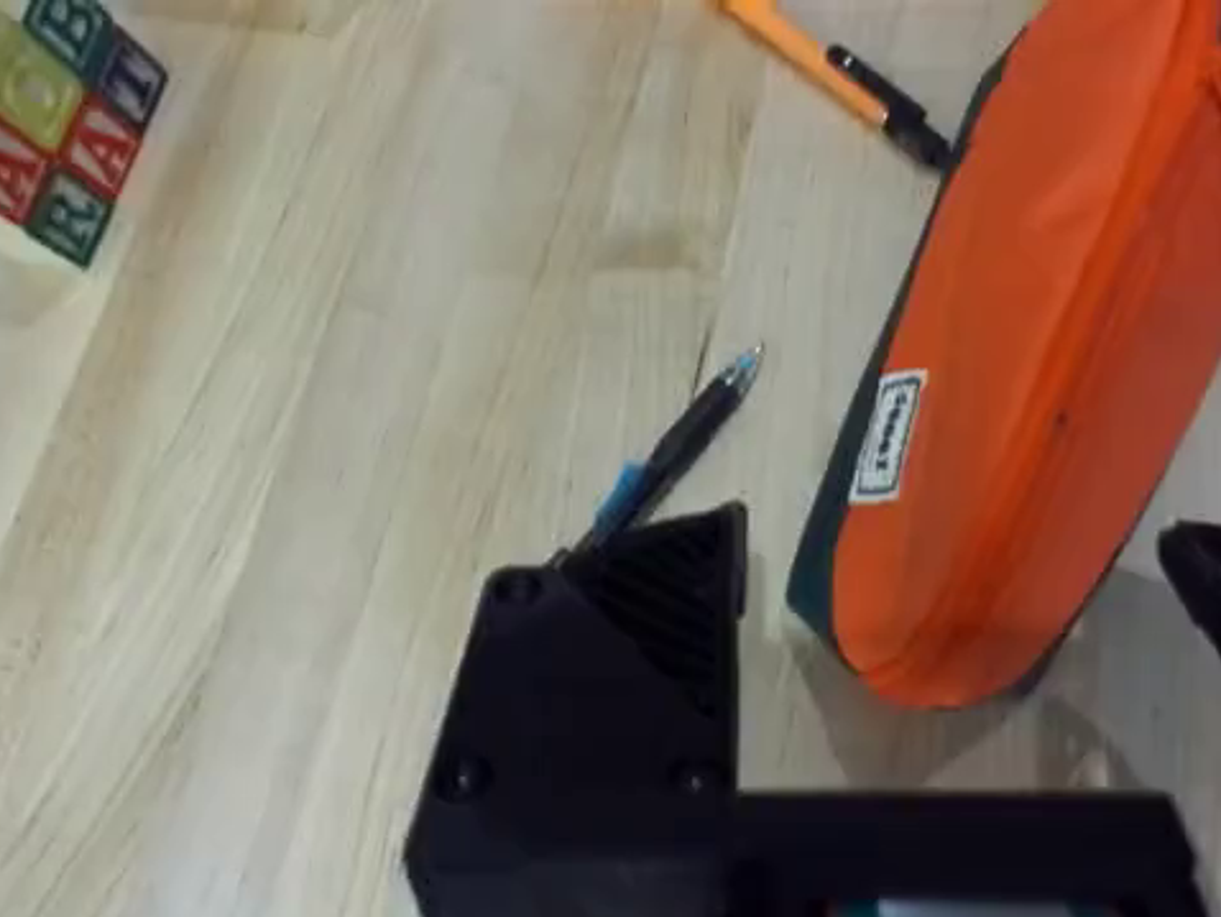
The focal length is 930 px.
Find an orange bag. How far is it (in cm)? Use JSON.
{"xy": [1140, 174], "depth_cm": 21.5}
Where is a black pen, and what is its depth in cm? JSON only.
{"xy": [644, 484], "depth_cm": 29.3}
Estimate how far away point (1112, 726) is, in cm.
26.3
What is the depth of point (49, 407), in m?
0.336
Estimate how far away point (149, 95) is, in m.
0.369
